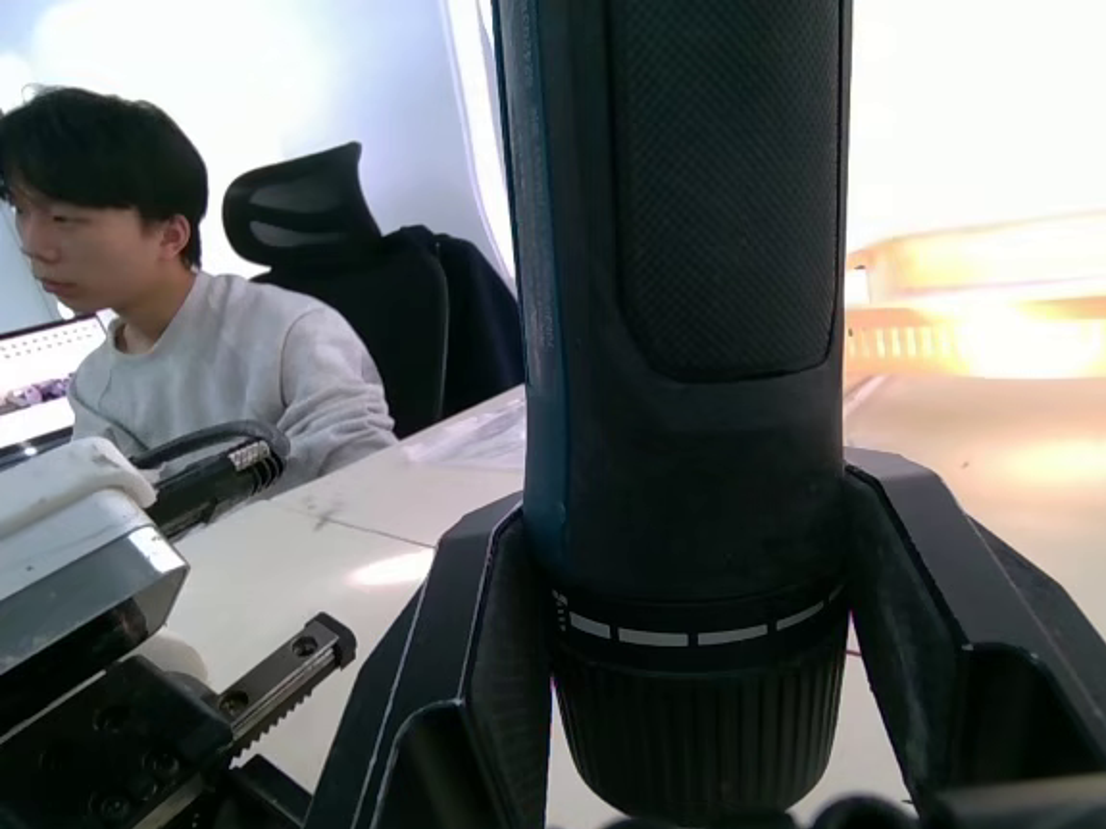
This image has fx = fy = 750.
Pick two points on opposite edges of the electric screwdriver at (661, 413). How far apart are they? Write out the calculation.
Actual size: about 3.2 cm
Endpoints: (527, 413), (839, 413)
Size in pixels = 839 - 527 = 312 px
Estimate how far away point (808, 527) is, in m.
0.080
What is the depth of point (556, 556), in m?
0.082
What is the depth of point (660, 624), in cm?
7.9
